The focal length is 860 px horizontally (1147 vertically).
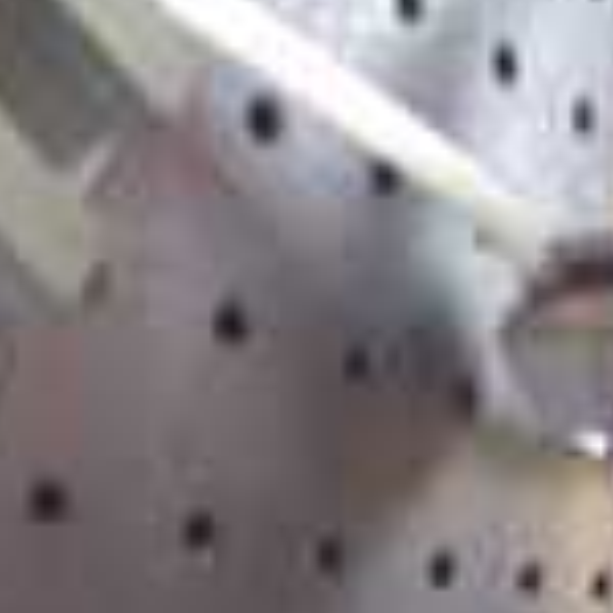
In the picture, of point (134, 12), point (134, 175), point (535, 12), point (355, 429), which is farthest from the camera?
point (535, 12)

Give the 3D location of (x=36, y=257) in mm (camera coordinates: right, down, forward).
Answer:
(-28, -4, 86)

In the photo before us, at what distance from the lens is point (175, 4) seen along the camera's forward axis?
11.3 cm

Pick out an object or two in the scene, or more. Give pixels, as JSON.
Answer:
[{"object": "cable", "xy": [404, 143]}]

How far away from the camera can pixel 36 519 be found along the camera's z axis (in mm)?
127

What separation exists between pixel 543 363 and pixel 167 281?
5.7 centimetres

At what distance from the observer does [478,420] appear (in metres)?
0.16

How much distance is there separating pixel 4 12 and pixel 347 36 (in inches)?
2.30

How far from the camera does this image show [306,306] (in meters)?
0.14

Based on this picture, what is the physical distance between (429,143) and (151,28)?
0.05 m

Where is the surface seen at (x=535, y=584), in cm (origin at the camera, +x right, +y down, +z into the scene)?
(4.7, 4.3, 17.0)

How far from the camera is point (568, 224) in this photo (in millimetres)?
172

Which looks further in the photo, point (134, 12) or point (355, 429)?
point (355, 429)

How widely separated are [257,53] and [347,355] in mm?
48

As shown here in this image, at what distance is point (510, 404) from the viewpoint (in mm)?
163

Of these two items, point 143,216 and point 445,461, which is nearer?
point 143,216

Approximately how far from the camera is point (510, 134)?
16.3cm

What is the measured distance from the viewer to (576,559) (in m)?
0.17
